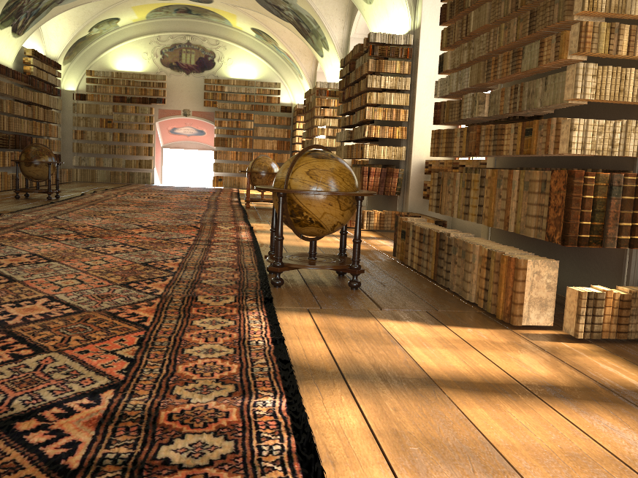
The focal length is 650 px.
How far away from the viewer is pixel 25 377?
3429 mm

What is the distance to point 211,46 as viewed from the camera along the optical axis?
2924 centimetres

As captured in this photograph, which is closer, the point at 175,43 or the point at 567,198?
the point at 567,198

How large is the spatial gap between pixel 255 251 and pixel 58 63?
823 inches

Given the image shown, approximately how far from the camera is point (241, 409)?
124 inches

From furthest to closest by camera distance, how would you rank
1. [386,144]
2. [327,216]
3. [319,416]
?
[386,144]
[327,216]
[319,416]

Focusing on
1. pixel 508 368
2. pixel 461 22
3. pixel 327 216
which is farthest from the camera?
pixel 461 22

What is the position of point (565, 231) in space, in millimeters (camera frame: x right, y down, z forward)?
(1905, -56, 5039)

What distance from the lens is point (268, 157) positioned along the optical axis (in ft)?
57.9

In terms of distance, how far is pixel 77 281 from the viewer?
6107mm

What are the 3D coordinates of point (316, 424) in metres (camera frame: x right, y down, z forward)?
(-0.01, 0.88, 3.08)

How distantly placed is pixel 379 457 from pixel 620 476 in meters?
1.00

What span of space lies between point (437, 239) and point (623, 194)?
2298mm

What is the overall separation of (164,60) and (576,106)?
25.3 metres

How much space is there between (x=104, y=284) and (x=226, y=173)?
79.6ft

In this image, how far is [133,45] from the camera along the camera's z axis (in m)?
28.8

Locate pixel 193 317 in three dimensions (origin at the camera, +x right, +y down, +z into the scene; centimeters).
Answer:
(-96, 60, 491)

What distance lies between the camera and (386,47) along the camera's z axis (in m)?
12.6

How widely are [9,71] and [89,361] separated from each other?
19648mm

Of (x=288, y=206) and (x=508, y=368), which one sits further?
(x=288, y=206)

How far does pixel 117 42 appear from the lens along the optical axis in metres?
28.7

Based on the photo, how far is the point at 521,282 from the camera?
514 centimetres
